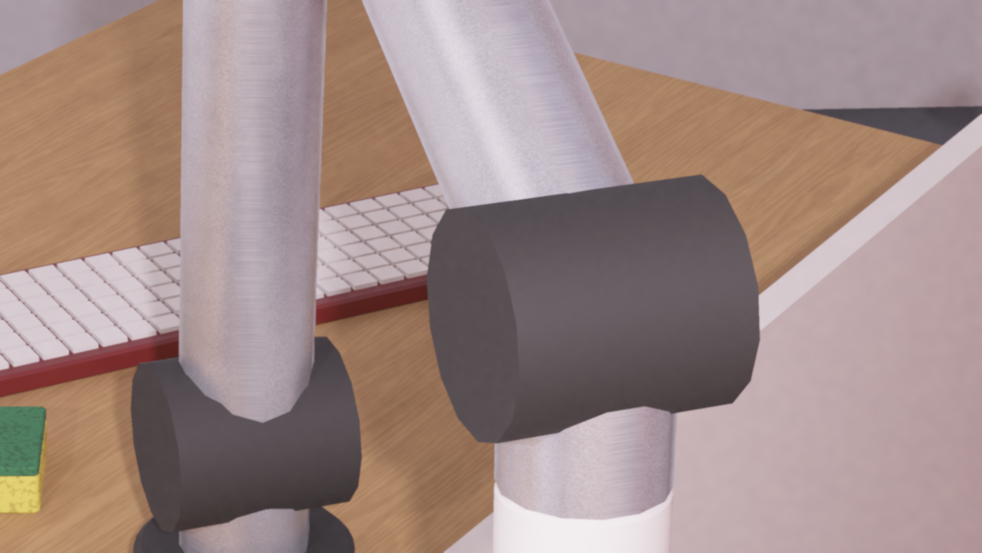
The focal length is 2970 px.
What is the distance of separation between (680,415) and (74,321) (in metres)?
0.429

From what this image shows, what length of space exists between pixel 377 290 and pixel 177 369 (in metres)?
0.387

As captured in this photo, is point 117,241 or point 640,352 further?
point 117,241

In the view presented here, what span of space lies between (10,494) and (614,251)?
2.139ft

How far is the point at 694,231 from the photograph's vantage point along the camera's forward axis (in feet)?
3.484

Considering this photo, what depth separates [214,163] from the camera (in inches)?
55.17

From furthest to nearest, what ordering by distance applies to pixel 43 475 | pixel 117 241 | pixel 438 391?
1. pixel 117 241
2. pixel 438 391
3. pixel 43 475

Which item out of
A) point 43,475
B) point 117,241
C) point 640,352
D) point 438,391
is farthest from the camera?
point 117,241

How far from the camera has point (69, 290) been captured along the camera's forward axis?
5.998 feet

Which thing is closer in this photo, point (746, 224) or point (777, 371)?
point (777, 371)

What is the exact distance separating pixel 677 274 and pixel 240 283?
1.373ft

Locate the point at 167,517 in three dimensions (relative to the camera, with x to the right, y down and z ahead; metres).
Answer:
(-0.162, 0.121, 1.486)

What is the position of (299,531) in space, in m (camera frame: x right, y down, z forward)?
(-0.098, 0.130, 1.515)

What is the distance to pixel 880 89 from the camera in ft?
15.311

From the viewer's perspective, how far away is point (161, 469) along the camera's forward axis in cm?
148.5

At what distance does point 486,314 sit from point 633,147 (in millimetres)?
1064

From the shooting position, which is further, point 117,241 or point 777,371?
point 117,241

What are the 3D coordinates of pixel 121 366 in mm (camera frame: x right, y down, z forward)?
(-220, 54, 1770)

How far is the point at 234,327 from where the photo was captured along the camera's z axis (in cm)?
143.9

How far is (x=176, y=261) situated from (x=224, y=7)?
528 mm

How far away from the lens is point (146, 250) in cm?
188.4

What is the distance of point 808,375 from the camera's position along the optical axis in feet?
5.569

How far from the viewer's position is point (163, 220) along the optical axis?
6.452 feet
